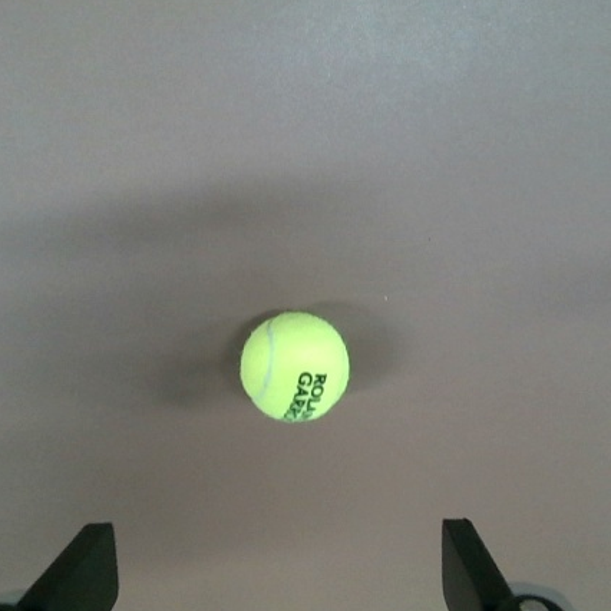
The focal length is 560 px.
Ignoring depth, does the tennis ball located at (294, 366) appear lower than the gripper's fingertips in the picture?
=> no
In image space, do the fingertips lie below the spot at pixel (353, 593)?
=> no
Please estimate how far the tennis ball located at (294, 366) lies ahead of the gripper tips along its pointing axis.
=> 161 millimeters
